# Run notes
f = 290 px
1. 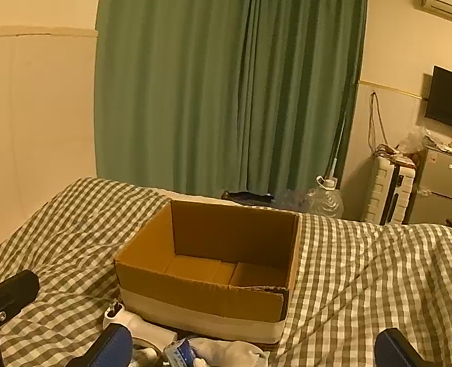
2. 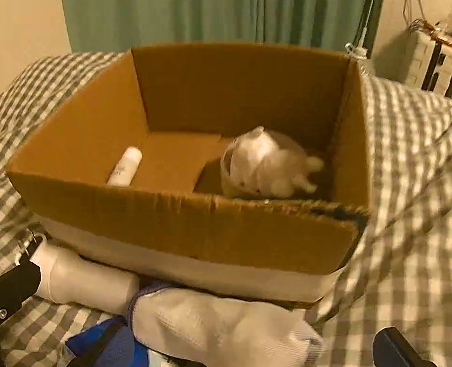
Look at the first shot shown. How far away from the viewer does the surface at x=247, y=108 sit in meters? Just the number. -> 2.41
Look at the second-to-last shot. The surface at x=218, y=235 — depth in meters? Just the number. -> 0.49
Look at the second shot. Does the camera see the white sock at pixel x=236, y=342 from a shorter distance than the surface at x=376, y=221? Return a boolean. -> True
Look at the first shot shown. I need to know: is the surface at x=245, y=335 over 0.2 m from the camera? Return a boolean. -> True
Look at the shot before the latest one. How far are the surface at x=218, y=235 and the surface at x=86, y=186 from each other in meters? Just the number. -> 0.36
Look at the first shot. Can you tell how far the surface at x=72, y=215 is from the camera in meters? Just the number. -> 0.57
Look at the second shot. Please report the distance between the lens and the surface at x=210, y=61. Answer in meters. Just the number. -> 0.27
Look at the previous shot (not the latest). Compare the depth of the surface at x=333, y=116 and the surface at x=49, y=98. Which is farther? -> surface at x=333, y=116
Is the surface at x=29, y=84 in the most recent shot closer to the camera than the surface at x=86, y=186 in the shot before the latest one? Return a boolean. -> True
